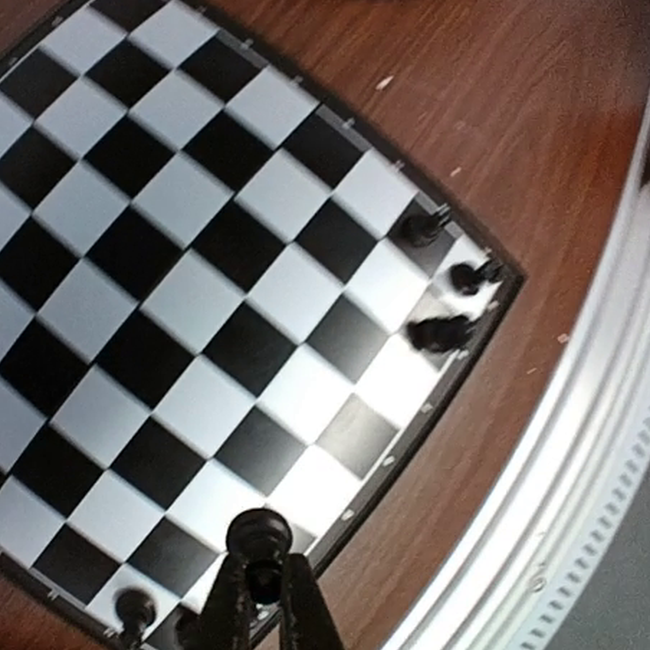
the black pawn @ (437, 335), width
0.016 m.
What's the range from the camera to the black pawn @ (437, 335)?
0.209 m.
